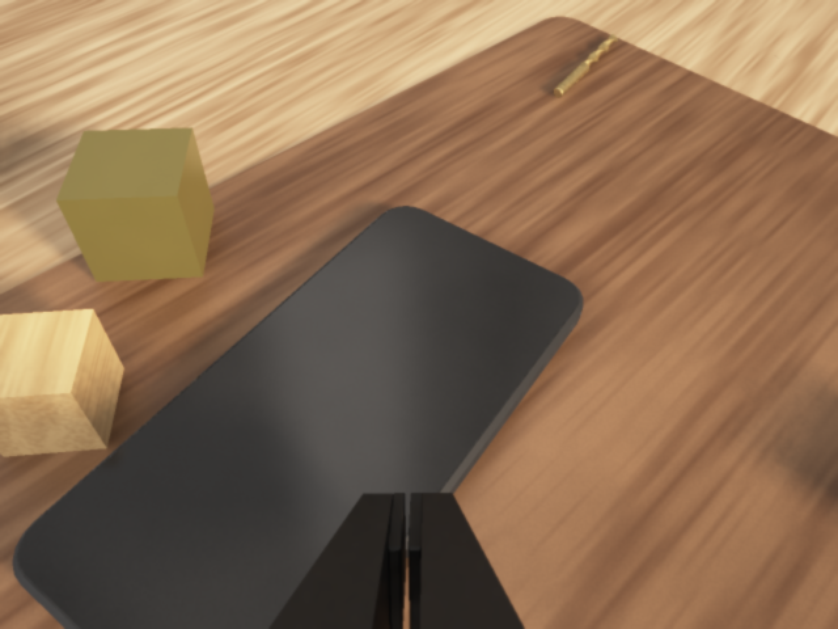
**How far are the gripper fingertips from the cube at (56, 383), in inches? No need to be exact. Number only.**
4

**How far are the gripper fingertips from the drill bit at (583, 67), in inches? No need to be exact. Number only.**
9

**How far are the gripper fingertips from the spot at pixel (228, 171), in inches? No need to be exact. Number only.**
7

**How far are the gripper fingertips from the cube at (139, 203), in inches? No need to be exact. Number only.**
5

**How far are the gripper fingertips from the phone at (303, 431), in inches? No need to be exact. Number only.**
2

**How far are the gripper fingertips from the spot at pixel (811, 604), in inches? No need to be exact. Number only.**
4

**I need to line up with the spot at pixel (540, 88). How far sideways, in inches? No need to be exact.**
2 to the right

